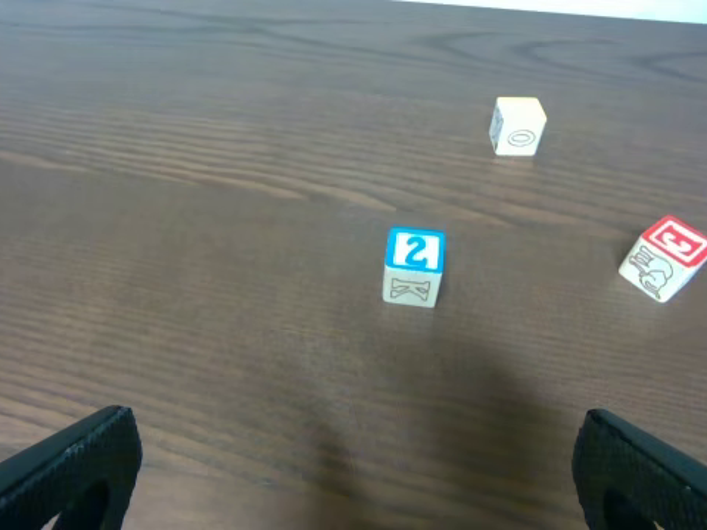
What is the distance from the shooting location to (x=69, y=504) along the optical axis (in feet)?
0.25

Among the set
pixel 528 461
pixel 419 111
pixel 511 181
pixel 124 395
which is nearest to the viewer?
pixel 528 461

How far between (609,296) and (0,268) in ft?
1.16

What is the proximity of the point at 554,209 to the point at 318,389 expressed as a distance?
19.7 centimetres

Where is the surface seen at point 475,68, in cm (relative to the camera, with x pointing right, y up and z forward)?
(11.2, 18.1, 43.9)

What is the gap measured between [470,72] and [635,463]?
16.42 inches

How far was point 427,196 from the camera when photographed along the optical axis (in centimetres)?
32.3

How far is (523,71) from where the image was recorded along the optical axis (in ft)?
1.43

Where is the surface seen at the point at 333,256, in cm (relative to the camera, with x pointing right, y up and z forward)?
(-1.2, 0.5, 28.8)

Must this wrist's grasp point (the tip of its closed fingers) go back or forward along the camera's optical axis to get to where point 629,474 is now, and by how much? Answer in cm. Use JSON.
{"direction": "back", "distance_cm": 1.8}

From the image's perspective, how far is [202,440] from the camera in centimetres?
21.6

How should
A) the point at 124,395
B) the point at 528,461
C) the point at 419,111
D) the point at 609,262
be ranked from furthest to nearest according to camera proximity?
the point at 419,111
the point at 609,262
the point at 124,395
the point at 528,461

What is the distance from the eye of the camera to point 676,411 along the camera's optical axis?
22.4 cm

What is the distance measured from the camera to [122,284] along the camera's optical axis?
27.4 centimetres

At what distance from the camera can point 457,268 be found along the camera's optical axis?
0.28 m

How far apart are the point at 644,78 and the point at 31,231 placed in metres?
0.51

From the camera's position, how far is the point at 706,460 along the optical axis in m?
0.21

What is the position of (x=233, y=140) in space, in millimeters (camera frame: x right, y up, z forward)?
(-92, 95, 366)

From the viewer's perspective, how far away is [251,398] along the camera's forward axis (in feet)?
0.75

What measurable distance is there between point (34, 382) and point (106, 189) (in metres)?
0.15

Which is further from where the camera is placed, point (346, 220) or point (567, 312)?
point (346, 220)

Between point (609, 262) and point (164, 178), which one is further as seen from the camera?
point (164, 178)

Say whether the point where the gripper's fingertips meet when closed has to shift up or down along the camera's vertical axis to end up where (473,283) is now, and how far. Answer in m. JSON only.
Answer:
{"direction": "up", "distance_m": 0.023}

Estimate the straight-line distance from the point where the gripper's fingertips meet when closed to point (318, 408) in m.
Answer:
0.14

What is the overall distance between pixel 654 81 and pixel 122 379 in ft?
1.58

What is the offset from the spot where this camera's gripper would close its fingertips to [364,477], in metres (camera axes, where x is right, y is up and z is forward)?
(0.006, -0.058, 0.110)

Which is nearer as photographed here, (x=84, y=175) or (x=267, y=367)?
(x=267, y=367)
